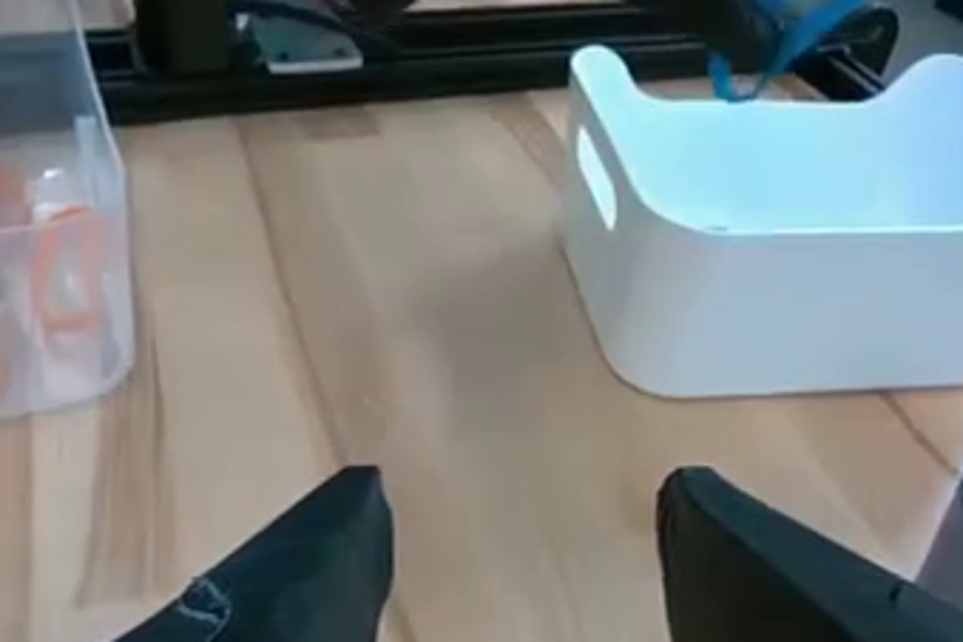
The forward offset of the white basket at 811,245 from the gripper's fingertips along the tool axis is 20 centimetres.
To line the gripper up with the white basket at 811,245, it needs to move 11 centimetres to the right.
